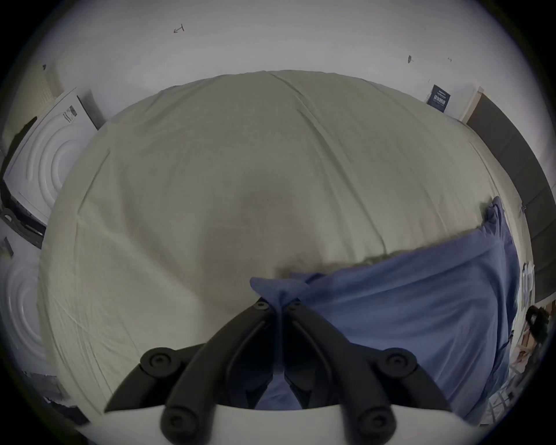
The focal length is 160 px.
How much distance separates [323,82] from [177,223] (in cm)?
47.9

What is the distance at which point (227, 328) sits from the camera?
0.214ft

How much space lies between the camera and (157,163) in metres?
0.185

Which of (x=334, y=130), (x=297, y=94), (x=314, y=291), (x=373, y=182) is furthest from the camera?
(x=297, y=94)

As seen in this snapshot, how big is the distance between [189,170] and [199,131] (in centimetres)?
9.0

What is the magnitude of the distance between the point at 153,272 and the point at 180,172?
0.395ft

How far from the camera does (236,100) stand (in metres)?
0.262

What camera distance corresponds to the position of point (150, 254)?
130 mm

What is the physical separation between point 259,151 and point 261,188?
0.058 meters

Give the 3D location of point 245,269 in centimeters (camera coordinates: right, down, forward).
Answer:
(-2.6, 3.7, 12.8)

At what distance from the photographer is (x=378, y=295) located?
113 millimetres

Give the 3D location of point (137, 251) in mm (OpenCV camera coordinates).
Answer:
(-149, 29, 131)

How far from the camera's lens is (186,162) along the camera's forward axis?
182 millimetres

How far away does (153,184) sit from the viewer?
0.552ft

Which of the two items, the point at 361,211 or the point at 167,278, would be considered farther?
the point at 361,211

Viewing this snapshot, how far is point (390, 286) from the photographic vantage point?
11.4 cm

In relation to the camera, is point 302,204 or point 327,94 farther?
point 327,94

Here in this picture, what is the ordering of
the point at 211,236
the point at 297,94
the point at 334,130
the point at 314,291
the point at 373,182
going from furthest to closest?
1. the point at 297,94
2. the point at 334,130
3. the point at 373,182
4. the point at 211,236
5. the point at 314,291

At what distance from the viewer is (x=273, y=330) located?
8.6 centimetres

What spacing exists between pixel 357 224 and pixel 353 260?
3.6 centimetres

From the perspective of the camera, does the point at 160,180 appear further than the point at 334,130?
No

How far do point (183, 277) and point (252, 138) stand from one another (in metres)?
0.182

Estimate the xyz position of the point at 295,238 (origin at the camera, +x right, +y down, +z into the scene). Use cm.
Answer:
(1.5, 1.3, 13.9)
